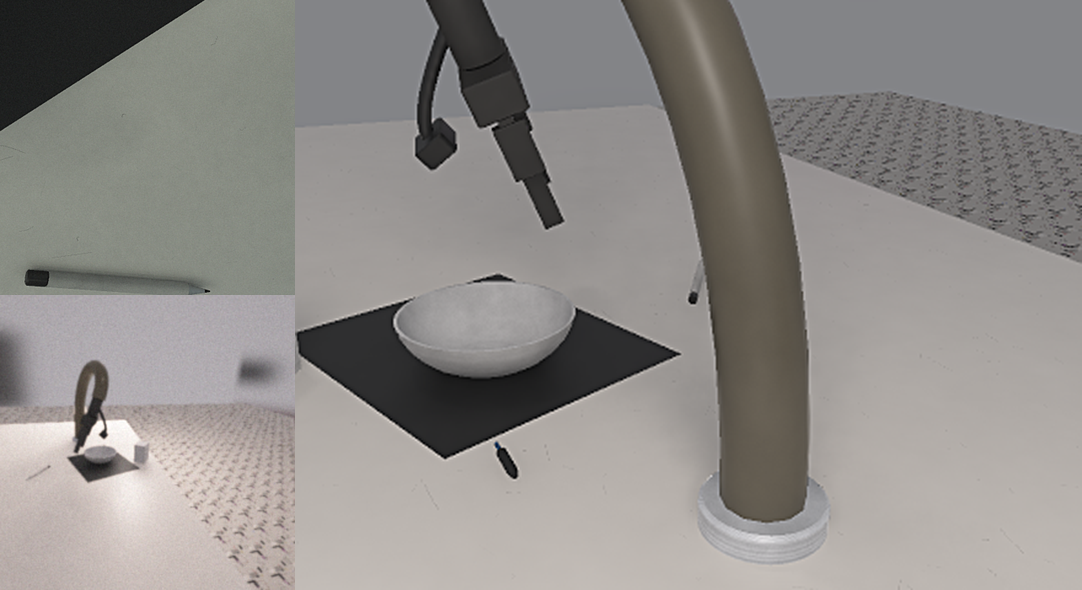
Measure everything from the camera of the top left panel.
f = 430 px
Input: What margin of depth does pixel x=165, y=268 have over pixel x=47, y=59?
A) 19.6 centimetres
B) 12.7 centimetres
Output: B
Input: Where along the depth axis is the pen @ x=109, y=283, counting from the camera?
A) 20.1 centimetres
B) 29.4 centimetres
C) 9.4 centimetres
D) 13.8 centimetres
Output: B
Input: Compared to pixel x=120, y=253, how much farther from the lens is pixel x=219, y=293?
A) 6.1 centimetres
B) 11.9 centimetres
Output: A
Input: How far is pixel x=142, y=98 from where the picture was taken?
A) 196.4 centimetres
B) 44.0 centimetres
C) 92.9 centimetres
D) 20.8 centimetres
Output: D
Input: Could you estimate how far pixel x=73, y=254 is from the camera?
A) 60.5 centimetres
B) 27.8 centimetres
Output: B
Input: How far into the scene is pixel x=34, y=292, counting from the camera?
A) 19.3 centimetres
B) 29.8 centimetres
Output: B
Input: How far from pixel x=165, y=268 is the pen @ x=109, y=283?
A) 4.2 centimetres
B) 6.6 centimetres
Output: A
